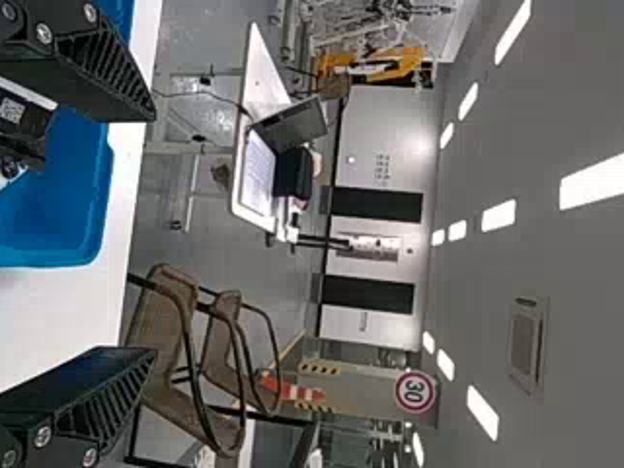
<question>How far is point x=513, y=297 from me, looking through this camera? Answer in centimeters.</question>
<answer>462.2</answer>
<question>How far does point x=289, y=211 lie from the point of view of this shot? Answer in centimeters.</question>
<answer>208.4</answer>
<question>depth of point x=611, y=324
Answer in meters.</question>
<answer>2.800</answer>
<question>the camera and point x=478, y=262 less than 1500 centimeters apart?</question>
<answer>yes</answer>
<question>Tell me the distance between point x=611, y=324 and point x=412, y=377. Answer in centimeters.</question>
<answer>235.8</answer>
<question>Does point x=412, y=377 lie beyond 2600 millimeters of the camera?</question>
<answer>yes</answer>
